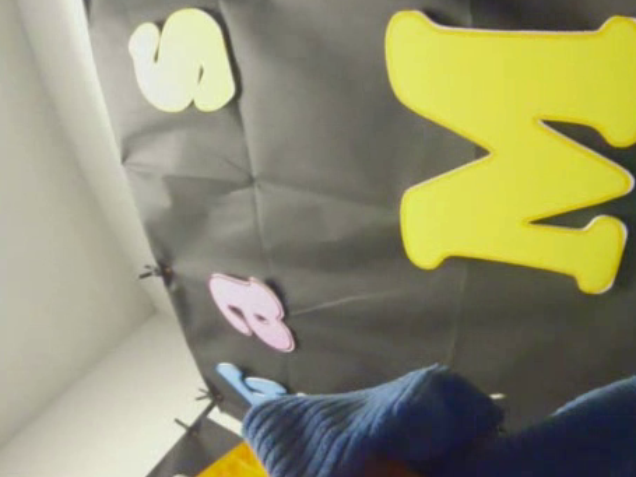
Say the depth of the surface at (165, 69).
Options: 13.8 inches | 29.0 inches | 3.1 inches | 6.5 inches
29.0 inches
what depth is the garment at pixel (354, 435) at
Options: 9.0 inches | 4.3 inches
4.3 inches
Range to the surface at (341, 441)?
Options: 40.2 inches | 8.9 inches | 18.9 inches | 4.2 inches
4.2 inches
